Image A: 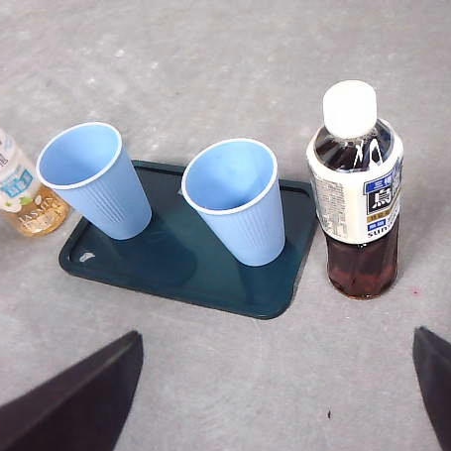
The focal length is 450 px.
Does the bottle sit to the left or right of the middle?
right

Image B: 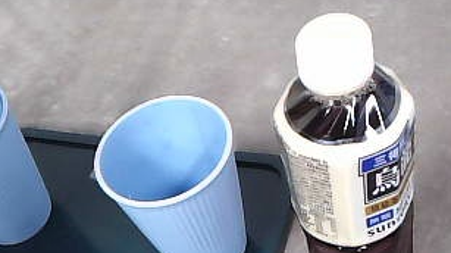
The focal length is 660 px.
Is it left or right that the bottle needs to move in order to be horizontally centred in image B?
left

